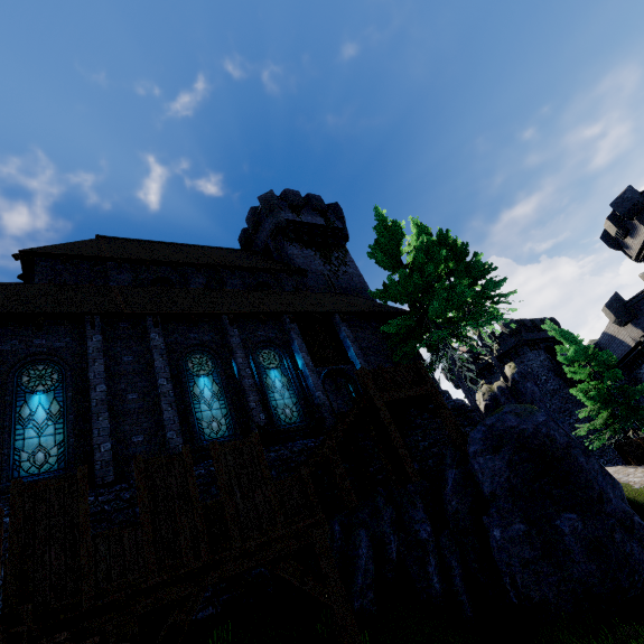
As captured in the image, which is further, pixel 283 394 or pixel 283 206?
pixel 283 206

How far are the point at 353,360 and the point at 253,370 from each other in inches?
205

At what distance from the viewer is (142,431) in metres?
11.2

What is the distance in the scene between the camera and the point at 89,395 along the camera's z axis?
11121 millimetres

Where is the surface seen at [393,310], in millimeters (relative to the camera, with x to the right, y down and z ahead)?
(4203, -663, 21392)

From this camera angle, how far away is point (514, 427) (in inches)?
489

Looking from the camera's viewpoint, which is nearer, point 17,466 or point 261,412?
point 17,466

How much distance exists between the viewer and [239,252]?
27.2 meters

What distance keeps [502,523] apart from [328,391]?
1622 cm

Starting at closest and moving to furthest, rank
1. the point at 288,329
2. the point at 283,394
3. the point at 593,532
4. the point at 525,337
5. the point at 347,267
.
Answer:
the point at 593,532 → the point at 283,394 → the point at 288,329 → the point at 347,267 → the point at 525,337

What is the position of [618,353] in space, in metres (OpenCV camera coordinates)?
(26.15, 2.78, 32.66)

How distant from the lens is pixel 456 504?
487 inches

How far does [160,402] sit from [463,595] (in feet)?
37.5

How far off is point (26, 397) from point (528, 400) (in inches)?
808

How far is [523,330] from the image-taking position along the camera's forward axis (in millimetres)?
42430

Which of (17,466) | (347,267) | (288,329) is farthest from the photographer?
(347,267)

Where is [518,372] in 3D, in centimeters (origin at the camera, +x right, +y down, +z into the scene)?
(1004, 259, 1875)

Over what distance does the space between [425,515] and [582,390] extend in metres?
19.4

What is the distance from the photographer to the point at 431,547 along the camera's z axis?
1120cm

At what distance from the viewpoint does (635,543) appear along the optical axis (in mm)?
11149

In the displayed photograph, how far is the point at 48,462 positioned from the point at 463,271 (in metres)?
21.0

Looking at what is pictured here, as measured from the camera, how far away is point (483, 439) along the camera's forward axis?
493 inches

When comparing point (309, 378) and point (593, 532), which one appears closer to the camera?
point (593, 532)
